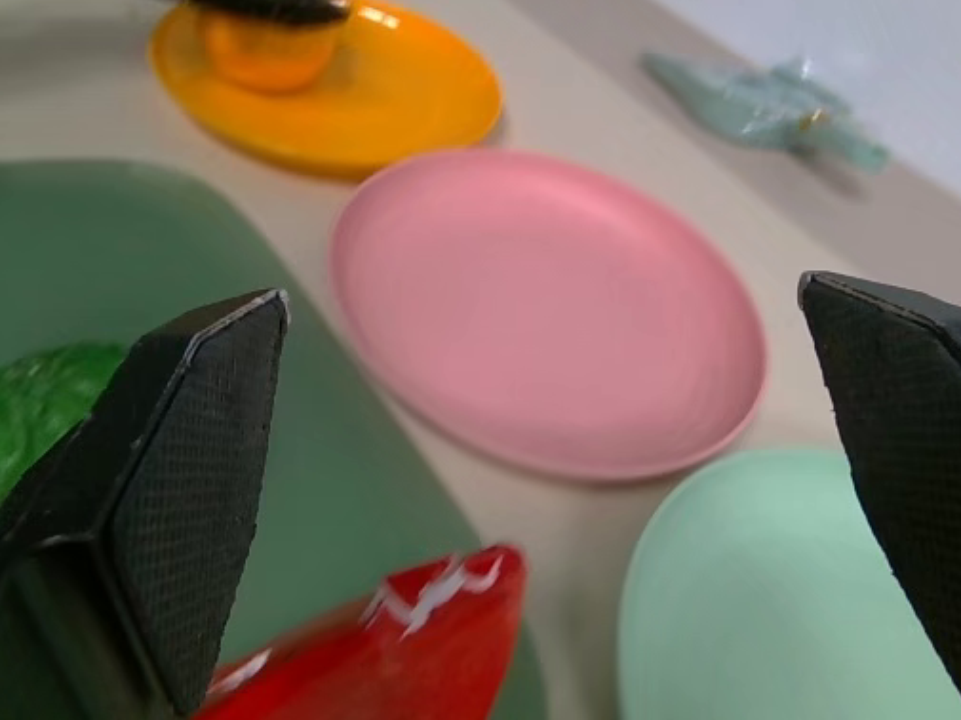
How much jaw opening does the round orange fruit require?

approximately 0.037 m

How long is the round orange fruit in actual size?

approximately 0.069 m

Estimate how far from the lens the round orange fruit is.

approximately 0.395 m

